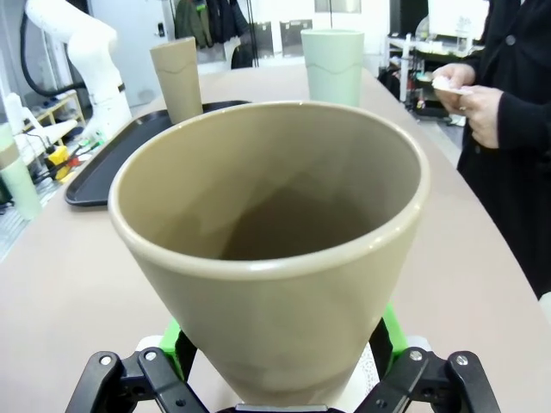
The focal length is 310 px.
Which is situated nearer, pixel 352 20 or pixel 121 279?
pixel 121 279

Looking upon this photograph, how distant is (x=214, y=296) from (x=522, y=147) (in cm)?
47.1

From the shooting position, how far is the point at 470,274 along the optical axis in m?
0.23

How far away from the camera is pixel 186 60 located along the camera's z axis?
48.2 centimetres

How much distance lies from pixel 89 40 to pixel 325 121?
85.7 cm

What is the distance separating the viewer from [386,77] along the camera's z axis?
9.251ft

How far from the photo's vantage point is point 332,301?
0.06 meters

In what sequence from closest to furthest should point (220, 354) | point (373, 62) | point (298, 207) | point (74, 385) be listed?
1. point (220, 354)
2. point (298, 207)
3. point (74, 385)
4. point (373, 62)

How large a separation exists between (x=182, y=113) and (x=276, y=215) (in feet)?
1.58

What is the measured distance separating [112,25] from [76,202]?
427.2 cm

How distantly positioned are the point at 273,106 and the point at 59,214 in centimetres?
39.5

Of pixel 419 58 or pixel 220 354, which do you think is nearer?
pixel 220 354

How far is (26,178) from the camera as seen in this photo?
588mm

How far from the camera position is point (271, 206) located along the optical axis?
0.13m

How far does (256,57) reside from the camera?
3755 millimetres

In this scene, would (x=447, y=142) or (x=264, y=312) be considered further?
(x=447, y=142)

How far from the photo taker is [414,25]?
11.202ft

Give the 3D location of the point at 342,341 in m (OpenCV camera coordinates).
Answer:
(0.017, 0.033, 0.078)

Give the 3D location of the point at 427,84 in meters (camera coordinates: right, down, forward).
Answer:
(1.339, -1.172, 2.384)

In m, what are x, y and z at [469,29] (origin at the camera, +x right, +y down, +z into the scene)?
(1.776, -1.722, 2.109)

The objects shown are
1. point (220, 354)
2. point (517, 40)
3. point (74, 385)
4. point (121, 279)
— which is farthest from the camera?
point (517, 40)

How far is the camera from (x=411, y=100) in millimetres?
2733

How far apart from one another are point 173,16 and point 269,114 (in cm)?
425.9
